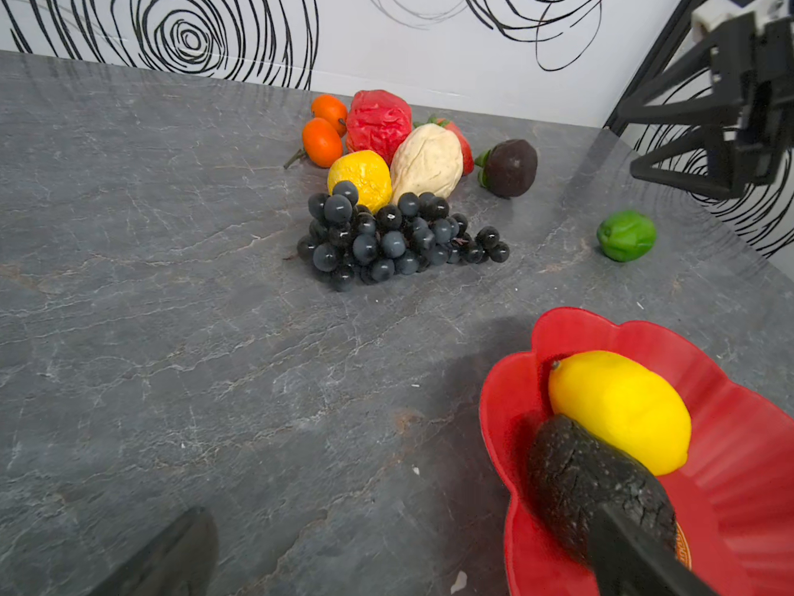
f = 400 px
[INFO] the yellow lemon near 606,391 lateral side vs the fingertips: Right.
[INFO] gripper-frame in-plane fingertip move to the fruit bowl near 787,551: Right 23.3 cm, down 15.0 cm.
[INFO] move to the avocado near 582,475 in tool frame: Right 8.9 cm, down 7.5 cm, forward 7.6 cm.
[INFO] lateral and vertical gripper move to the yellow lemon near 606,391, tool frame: Right 11.7 cm, down 6.1 cm.
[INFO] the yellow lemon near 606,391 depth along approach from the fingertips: 11.8 cm.
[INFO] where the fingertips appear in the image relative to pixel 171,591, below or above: Above.
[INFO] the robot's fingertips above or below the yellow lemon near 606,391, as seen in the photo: Below.
